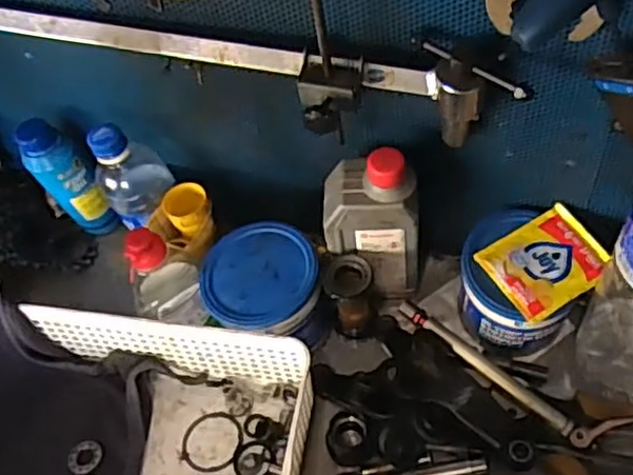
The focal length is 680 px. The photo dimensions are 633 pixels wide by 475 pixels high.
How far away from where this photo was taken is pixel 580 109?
1.640ft

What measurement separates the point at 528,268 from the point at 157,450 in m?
0.36

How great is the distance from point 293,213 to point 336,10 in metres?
0.24

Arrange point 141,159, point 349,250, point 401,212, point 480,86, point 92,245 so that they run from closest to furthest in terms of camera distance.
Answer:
1. point 480,86
2. point 401,212
3. point 349,250
4. point 141,159
5. point 92,245

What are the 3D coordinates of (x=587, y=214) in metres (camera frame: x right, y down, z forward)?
(0.236, -0.020, 0.576)

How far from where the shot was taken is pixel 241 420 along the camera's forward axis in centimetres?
62.1

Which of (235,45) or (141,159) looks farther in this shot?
(141,159)

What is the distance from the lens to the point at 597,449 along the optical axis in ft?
1.81

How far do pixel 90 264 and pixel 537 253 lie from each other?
459mm

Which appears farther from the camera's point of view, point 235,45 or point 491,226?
point 491,226

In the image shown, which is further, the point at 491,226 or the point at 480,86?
the point at 491,226

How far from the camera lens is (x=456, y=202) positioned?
638 mm

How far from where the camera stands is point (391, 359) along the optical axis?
62.2 cm

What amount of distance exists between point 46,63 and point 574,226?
18.89 inches

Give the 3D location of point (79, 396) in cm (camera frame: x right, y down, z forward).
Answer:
(-21.2, 14.3, 64.3)

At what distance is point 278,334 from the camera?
23.16 inches

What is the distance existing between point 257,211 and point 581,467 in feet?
1.27

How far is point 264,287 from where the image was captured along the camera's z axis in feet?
1.94

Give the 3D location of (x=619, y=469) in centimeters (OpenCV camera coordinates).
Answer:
(24.9, 19.0, 54.4)

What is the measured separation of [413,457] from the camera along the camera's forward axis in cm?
56.6

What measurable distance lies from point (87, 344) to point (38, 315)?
0.05 metres

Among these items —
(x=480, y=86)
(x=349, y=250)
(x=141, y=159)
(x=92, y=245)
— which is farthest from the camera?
(x=92, y=245)

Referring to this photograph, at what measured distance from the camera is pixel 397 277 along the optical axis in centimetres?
63.2
